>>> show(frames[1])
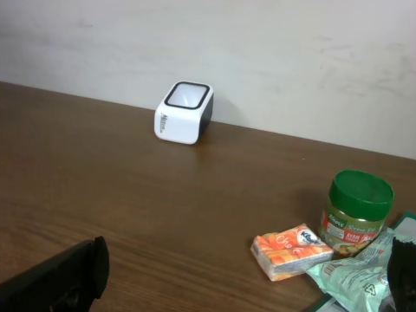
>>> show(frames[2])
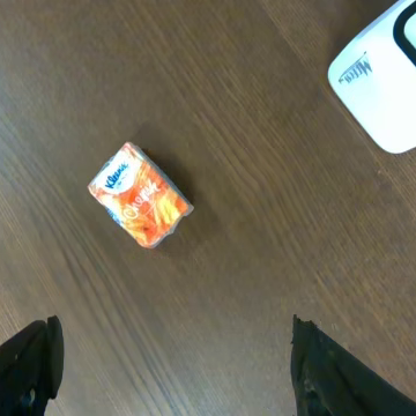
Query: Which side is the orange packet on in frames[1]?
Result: right
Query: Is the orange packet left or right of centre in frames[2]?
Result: left
